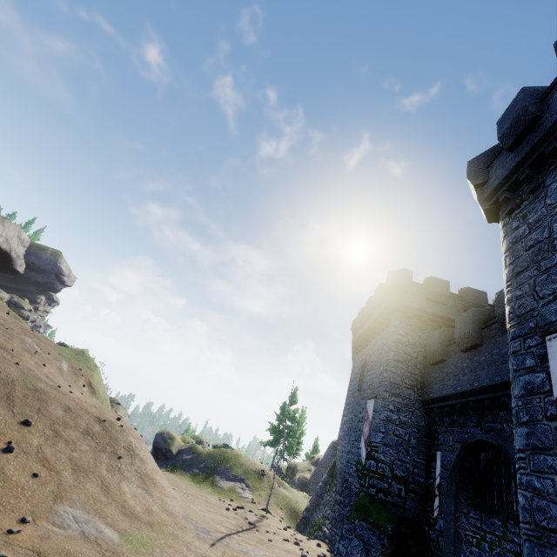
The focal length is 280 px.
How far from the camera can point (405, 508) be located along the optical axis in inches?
564

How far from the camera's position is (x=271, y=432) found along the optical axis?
39.2 meters

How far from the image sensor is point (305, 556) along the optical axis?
12.0 m

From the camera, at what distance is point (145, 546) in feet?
26.8

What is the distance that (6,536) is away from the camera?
6.25 m

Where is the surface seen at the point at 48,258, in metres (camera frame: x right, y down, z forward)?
(-59.05, -5.25, 71.44)

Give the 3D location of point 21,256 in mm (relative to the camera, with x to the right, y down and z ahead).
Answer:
(-56128, -4844, 60781)

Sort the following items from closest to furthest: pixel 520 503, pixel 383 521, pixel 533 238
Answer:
pixel 520 503 → pixel 533 238 → pixel 383 521

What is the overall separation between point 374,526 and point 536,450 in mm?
10569

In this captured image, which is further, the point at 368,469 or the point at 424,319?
the point at 424,319

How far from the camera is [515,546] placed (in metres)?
11.9

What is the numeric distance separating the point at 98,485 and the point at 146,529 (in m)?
2.47

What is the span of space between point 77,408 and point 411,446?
58.1 feet

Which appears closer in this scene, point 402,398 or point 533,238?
point 533,238

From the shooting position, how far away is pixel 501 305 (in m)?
11.6

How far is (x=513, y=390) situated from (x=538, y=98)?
9848 millimetres

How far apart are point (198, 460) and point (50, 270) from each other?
7025 centimetres

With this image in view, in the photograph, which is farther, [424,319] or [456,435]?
[424,319]

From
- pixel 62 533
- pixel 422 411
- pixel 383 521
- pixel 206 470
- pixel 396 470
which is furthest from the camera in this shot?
pixel 206 470

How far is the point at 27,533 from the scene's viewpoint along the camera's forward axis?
662cm

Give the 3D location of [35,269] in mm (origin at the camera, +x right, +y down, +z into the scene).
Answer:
(-60267, -2264, 69000)

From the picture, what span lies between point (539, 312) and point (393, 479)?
40.6ft

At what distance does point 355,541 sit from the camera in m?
13.0
